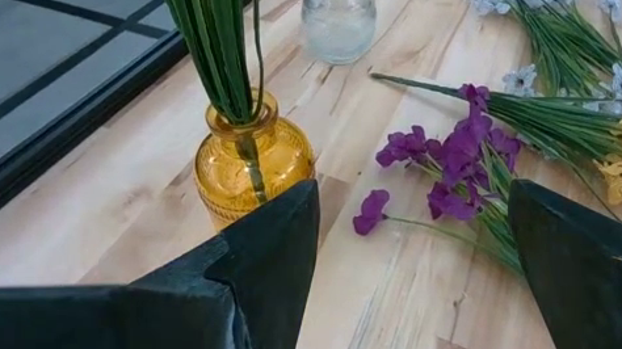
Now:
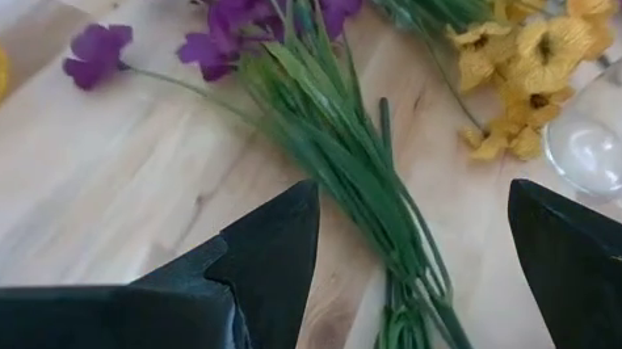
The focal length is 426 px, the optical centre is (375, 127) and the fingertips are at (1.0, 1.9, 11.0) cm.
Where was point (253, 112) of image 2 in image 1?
[470, 236]
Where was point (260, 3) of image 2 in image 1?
[469, 165]
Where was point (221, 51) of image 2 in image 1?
[443, 199]
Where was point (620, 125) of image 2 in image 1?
out of view
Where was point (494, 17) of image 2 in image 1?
out of view
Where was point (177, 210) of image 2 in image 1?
[443, 313]
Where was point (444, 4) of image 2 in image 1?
[584, 142]
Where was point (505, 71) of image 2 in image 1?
out of view
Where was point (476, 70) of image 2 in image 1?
out of view
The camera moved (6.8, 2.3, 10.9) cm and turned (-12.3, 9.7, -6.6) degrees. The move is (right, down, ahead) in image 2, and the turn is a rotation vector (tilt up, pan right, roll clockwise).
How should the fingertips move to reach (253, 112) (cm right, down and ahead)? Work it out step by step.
Same point in image 1: (470, 236)
Lens distortion: small
With the camera's turn undone = (470, 236) rotated by (12.3, -9.7, 6.6) degrees = (387, 147)
Shift in x = 387 − 253 = 134 px
Pixels from centre = 387 − 375 = 12 px
Depth = (focal length × move right − pixels from centre × move ahead) ÷ shift = (426 × 6.8 − 12 × 10.9) ÷ 134 = (2896.8 − 130.8) ÷ 134 = 2766 ÷ 134 = 20.6 cm
Right of the camera = (x − centre x) × depth ÷ focal length = (253 − 375) × 20.6 ÷ 426 = -5.9 cm
Down from the camera = (y − centre y) × depth ÷ focal length = (112 − 127) × 20.6 ÷ 426 = -0.7 cm
From the fingertips = (right, down, depth) − fingertips = (-5.9, -0.7, 20.6) − (1.0, 1.9, 11.0) = (-6.9, -2.6, 9.6) cm
Between the fingers? no
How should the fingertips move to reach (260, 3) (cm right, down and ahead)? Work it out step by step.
Same point in image 1: (469, 165)
Lens distortion: small
With the camera's turn undone = (469, 165) rotated by (12.3, -9.7, 6.6) degrees = (396, 80)
Shift in x = 396 − 260 = 136 px
Pixels from centre = 396 − 375 = 21 px
Depth = (focal length × move right − pixels from centre × move ahead) ÷ shift = (426 × 6.8 − 21 × 10.9) ÷ 136 = (2896.8 − 228.9) ÷ 136 = 2667.9 ÷ 136 = 19.6 cm
Right of the camera = (x − centre x) × depth ÷ focal length = (260 − 375) × 19.6 ÷ 426 = -5.3 cm
Down from the camera = (y − centre y) × depth ÷ focal length = (3 − 127) × 19.6 ÷ 426 = -5.7 cm
From the fingertips = (right, down, depth) − fingertips = (-5.3, -5.7, 19.6) − (1.0, 1.9, 11.0) = (-6.3, -7.6, 8.6) cm
Between the fingers? no
